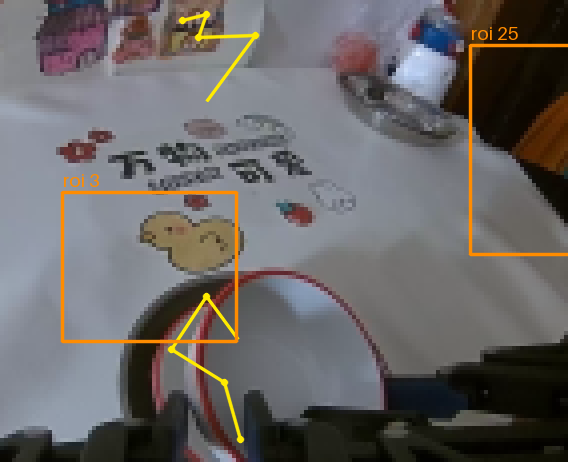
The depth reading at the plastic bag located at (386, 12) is 0.576 meters.
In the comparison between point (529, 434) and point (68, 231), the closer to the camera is point (529, 434).
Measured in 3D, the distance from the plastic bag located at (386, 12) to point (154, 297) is 0.525 meters.
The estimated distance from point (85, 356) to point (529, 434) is 0.206 meters.
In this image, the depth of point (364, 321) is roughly 0.306 meters.
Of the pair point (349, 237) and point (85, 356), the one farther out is point (349, 237).
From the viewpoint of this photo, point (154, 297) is 0.259 meters away.
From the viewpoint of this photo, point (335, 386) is 0.183 meters away.
